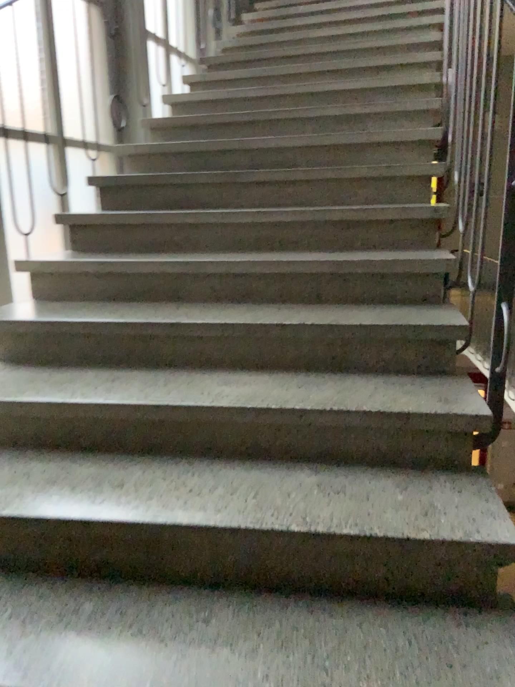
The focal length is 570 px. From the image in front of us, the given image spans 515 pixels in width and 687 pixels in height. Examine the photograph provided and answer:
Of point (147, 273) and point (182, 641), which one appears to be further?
point (147, 273)

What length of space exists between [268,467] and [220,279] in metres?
0.80

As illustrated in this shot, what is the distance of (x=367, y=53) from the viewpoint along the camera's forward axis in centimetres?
361

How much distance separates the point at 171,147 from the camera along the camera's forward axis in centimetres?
304

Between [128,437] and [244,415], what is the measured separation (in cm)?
34

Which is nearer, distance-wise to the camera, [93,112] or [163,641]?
[163,641]

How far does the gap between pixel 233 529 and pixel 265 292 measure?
96 cm

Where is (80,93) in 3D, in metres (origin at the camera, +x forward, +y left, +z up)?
(2.97, 0.91, 1.25)

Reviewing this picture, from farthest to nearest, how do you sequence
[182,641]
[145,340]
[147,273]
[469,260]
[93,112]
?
[93,112] > [147,273] > [145,340] > [469,260] > [182,641]

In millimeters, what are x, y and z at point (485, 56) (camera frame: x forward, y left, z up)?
(1641, -655, 799)

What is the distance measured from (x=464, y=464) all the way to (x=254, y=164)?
1845 mm

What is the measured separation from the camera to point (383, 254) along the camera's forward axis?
195 centimetres

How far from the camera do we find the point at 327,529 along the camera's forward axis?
1.24 meters

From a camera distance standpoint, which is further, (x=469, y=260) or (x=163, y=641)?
(x=469, y=260)

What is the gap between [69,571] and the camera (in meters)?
1.34

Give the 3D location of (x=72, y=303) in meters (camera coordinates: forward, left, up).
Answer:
(2.15, 0.69, 0.12)

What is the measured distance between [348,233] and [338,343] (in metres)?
0.63

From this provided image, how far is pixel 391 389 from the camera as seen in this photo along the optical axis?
1.57 metres

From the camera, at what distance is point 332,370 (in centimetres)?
174

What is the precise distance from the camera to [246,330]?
182 centimetres

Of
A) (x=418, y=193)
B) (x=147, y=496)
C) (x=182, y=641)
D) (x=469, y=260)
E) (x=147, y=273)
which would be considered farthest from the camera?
(x=418, y=193)

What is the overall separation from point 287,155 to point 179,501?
1.96 metres

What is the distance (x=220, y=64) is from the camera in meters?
3.90
